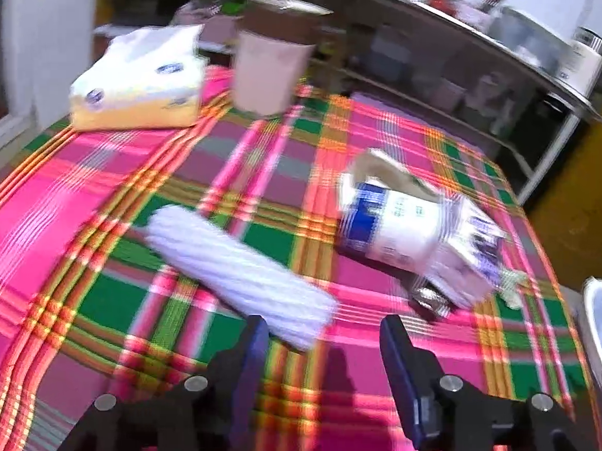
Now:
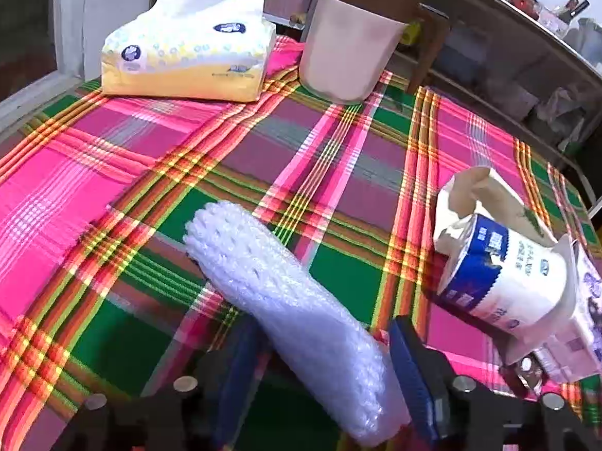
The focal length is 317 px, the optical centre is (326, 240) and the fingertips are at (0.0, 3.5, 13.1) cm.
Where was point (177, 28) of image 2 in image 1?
[128, 71]
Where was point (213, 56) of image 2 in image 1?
[159, 93]
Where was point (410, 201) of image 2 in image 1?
[320, 185]
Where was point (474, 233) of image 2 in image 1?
[361, 196]
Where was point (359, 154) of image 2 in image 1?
[280, 156]
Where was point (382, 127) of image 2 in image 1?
[298, 133]
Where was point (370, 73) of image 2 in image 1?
[283, 91]
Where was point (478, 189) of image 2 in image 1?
[372, 168]
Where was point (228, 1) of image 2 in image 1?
[166, 44]
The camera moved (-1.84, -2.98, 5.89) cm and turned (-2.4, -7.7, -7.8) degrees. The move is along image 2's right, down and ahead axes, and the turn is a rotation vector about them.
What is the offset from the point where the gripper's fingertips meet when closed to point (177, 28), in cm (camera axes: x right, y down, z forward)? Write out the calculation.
Match in image 1: (128, 71)
Lens distortion: too large to triangulate
Depth ≈ 18.0 cm
Right of the camera ≈ -11.2 cm
Down from the camera ≈ -16.0 cm
From the fingertips = (right, down, depth) − fingertips = (-11.2, -16.0, 18.0) − (0.0, 3.5, 13.1) = (-11.2, -19.5, 4.9) cm
Between the fingers? no
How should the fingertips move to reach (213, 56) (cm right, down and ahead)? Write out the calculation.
Match in image 1: (159, 93)
Lens distortion: too large to triangulate
Depth ≈ 18.4 cm
Right of the camera ≈ -7.9 cm
Down from the camera ≈ -12.8 cm
From the fingertips = (right, down, depth) − fingertips = (-7.9, -12.8, 18.4) − (0.0, 3.5, 13.1) = (-7.9, -16.3, 5.3) cm
Between the fingers? no
